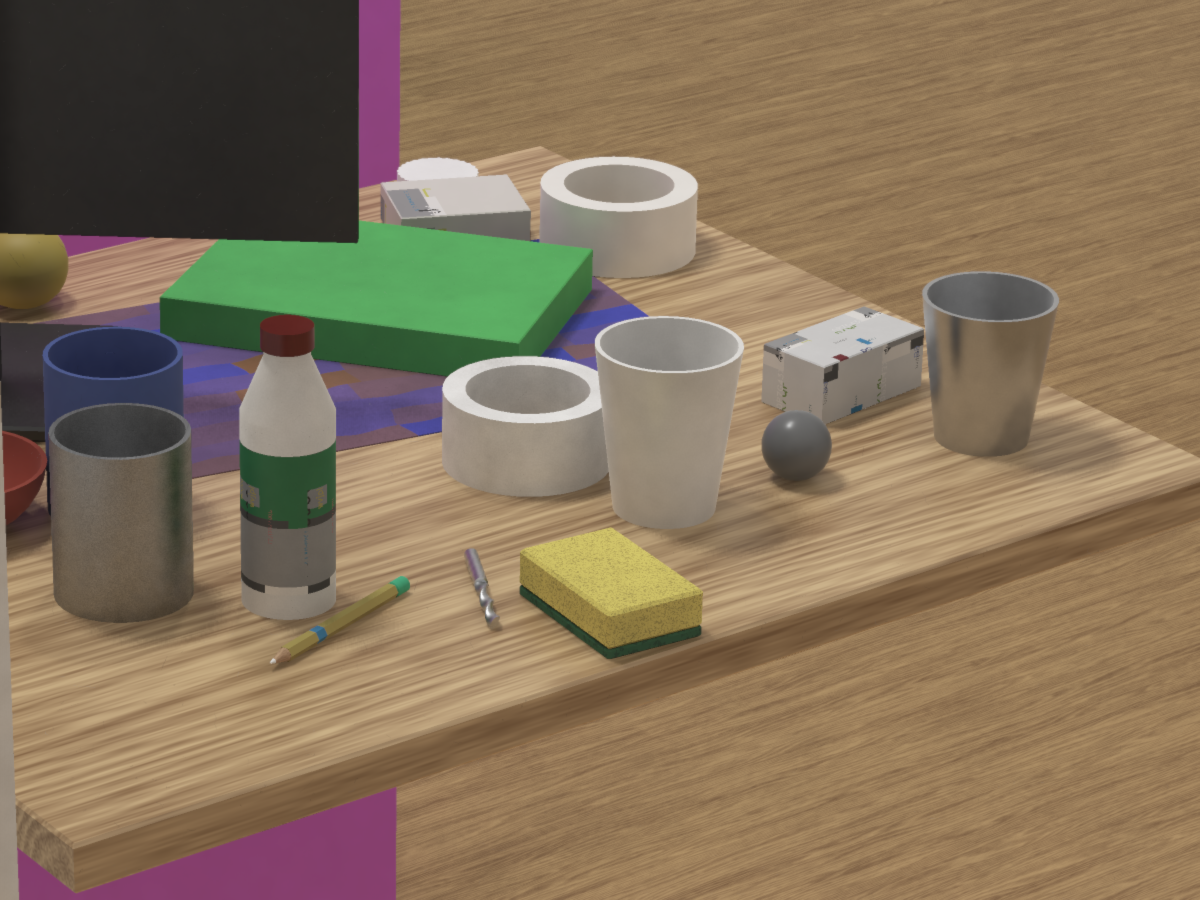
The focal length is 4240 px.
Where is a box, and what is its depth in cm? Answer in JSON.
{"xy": [458, 206], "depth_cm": 290.9}
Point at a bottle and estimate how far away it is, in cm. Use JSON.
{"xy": [287, 478], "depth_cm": 234.6}
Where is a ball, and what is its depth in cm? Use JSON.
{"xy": [796, 445], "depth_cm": 254.6}
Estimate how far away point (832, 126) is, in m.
5.473
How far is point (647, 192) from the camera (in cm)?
293.5
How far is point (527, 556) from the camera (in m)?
2.401
